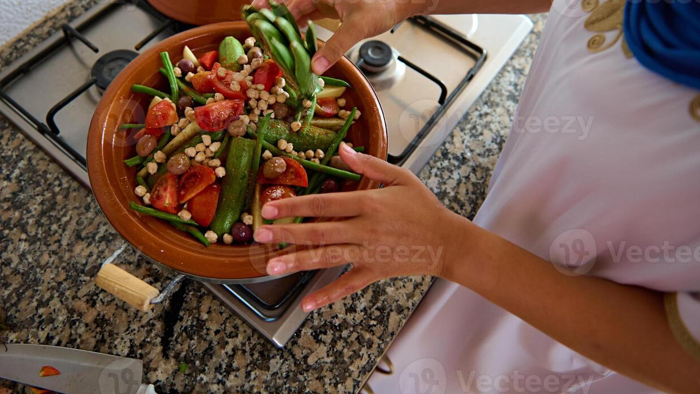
how long the green bean seen at (313, 165) in real life
Round it. Reply in plain English.
It's 11 cm long.
Which is farther out, the green bean seen at (313, 165) or the gas stove? Reply in plain English.
The gas stove.
